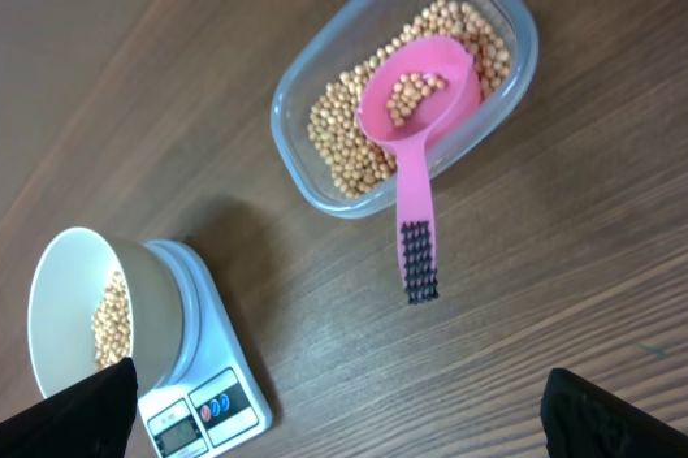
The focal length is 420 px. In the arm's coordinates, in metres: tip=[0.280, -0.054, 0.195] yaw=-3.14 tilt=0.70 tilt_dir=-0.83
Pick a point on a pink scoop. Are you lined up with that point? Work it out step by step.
Pink scoop: at (436, 56)
Spot straight below the gripper: (500, 306)
Gap right in the picture ≈ -0.028 m
Gap up in the picture ≈ 0.157 m
Picture right, in the arm's axes = (cos(yaw), sin(yaw)) = (cos(-3.14), sin(-3.14)) = (-1.000, -0.002)
Picture up, in the arm's axes = (-sin(yaw), cos(yaw)) = (0.002, -1.000)
Move = gap right * picture right + gap up * picture up = -0.028 * (-1.000, -0.002) + 0.157 * (0.002, -1.000) = (0.028, -0.157) m
Goal = tip + move = (0.280, -0.054) + (0.028, -0.157) = (0.308, -0.211) m
Length of the move = sqrt(0.028^2 + (-0.157)^2) = 0.159 m
Lined up (within 0.02 m)? 0.159 >= 0.02, so no
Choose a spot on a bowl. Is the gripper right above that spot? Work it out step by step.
Bowl: at (82, 258)
Spot straight below the gripper: (500, 306)
Gap right in the picture ≈ -0.364 m
Gap up in the picture ≈ 0.031 m
Picture right, in the arm's axes = (cos(yaw), sin(yaw)) = (cos(-3.14), sin(-3.14)) = (-1.000, -0.002)
Picture up, in the arm's axes = (-sin(yaw), cos(yaw)) = (0.002, -1.000)
Move = gap right * picture right + gap up * picture up = -0.364 * (-1.000, -0.002) + 0.031 * (0.002, -1.000) = (0.364, -0.030) m
Goal = tip + move = (0.280, -0.054) + (0.364, -0.030) = (0.644, -0.084) m
Length of the move = sqrt(0.364^2 + (-0.030)^2) = 0.365 m
Lined up (within 0.02 m)? 0.365 >= 0.02, so no
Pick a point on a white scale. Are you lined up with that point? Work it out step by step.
White scale: at (204, 411)
Spot straight below the gripper: (500, 306)
Gap right in the picture ≈ -0.258 m
Gap up in the picture ≈ -0.110 m
Picture right, in the arm's axes = (cos(yaw), sin(yaw)) = (cos(-3.14), sin(-3.14)) = (-1.000, -0.002)
Picture up, in the arm's axes = (-sin(yaw), cos(yaw)) = (0.002, -1.000)
Move = gap right * picture right + gap up * picture up = -0.258 * (-1.000, -0.002) + (-0.110) * (0.002, -1.000) = (0.258, 0.111) m
Goal = tip + move = (0.280, -0.054) + (0.258, 0.111) = (0.538, 0.057) m
Length of the move = sqrt(0.258^2 + 0.111^2) = 0.281 m
Lined up (within 0.02 m)? 0.281 >= 0.02, so no
